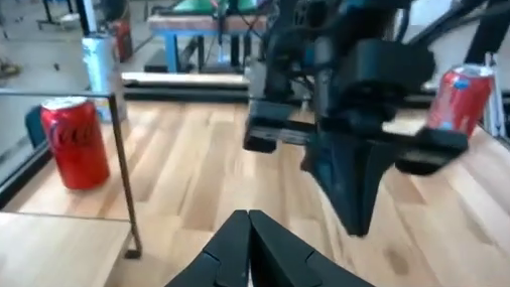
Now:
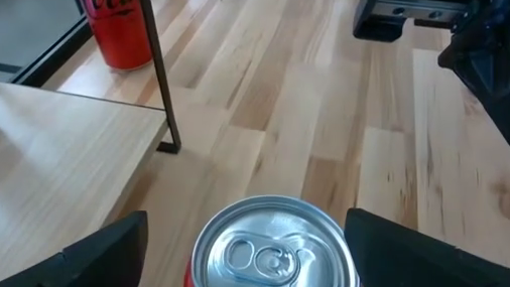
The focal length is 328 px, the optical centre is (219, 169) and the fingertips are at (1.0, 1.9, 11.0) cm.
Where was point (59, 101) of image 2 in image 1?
[30, 220]
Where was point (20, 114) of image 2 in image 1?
out of view
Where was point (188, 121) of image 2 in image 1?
[146, 229]
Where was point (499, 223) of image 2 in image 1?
[393, 278]
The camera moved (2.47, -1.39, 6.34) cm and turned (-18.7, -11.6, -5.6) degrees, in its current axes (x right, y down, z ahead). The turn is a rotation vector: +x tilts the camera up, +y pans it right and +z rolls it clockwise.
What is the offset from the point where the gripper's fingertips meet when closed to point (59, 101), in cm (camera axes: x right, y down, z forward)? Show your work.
Match in image 1: (30, 220)
Lens distortion: small
Corrected for the turn = (30, 220) rotated by (18.7, 11.6, 5.6) degrees = (110, 98)
Parallax in x = 110 - 59 = 51 px
Pixels from centre = 110 - 219 = -109 px
Depth = (focal length × move right - pixels from centre × move ahead) / parallax = (328 × 2.47 - (-109) × 6.34) / 51 = (810.16 - (-691.06)) / 51 = 1501.22 / 51 = 29.4 cm
Right of the camera ≈ -14.5 cm
Down from the camera ≈ -6.2 cm
Offset = (right, down, depth) - fingertips = (-14.5, -6.2, 29.4) - (1.0, 1.9, 11.0) = (-15.5, -8.1, 18.4) cm
Between the fingers? no
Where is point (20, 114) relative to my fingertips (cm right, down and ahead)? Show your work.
Match in image 1: out of view, so can't triangulate
Depth ≈ 28.7 cm
Right of the camera ≈ -17.6 cm
Down from the camera ≈ -4.9 cm
Offset = (right, down, depth) - fingertips = (-17.6, -4.9, 28.7) - (1.0, 1.9, 11.0) = (-18.6, -6.8, 17.7) cm
Between the fingers? no
